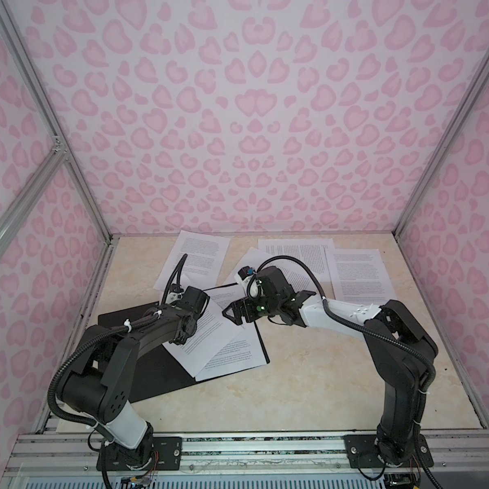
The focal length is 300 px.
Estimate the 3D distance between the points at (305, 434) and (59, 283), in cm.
85.0
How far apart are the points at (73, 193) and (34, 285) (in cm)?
35.4
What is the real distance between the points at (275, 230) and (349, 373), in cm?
61.5
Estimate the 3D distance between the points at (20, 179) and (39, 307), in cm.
35.3
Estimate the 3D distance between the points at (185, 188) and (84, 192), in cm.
35.4
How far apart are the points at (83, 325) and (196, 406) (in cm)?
47.3
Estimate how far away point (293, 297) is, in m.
0.725
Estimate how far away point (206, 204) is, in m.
1.161
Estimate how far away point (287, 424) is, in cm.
79.5
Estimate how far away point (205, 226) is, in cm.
124.2
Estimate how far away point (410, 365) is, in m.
0.498
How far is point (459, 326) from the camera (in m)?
0.960
